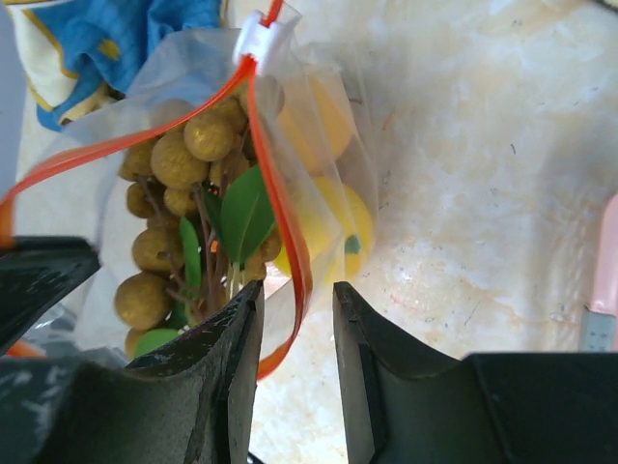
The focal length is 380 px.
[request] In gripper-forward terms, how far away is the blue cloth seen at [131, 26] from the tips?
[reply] 28.3 cm
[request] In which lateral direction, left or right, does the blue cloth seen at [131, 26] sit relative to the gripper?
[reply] left
